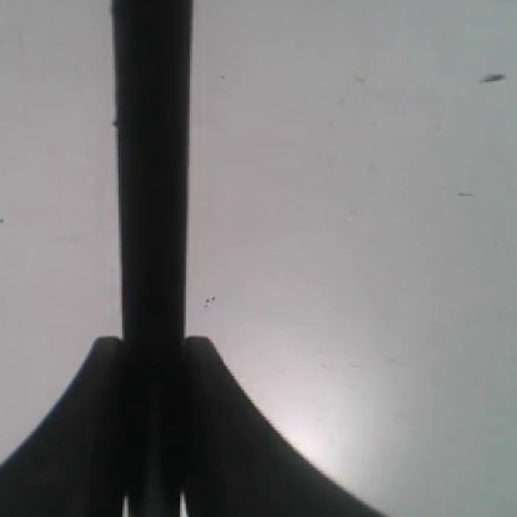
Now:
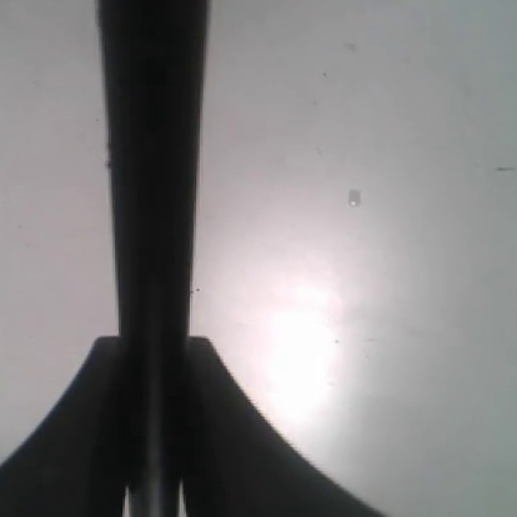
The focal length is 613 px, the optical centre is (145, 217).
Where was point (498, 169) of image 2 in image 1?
[462, 194]
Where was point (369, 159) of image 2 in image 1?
[367, 177]
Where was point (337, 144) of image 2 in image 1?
[345, 161]
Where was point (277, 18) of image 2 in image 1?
[314, 54]
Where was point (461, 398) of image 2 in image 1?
[430, 443]
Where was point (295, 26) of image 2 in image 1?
[325, 62]
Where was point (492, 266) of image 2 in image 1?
[457, 288]
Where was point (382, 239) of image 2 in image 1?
[372, 254]
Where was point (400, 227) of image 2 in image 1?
[387, 244]
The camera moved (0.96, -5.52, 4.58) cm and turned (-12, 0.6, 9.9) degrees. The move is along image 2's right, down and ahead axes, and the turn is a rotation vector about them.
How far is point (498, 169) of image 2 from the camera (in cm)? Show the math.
Same point in image 1: (462, 194)
Lens distortion: small
With the camera's turn undone = (462, 194) rotated by (12, -0.6, -9.9) degrees = (446, 7)
Disparity in y = 7 - 169 = -162 px
Pixels from centre = 7 - 217 = -210 px
Depth = (focal length * move down - pixels from centre * move ahead) / disparity = (613 * (-5.52) - (-210) * 4.58) / (-162) = (-3383.76 - (-961.8)) / (-162) = -2421.96 / (-162) = 15.0 cm
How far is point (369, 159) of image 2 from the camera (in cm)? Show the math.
Same point in image 1: (367, 177)
Lens distortion: small
With the camera's turn undone = (367, 177) rotated by (12, -0.6, -9.9) degrees = (347, 6)
Disparity in y = 6 - 159 = -153 px
Pixels from centre = 6 - 217 = -211 px
Depth = (focal length * move down - pixels from centre * move ahead) / disparity = (613 * (-5.52) - (-211) * 4.58) / (-153) = (-3383.76 - (-966.38)) / (-153) = -2417.38 / (-153) = 15.8 cm
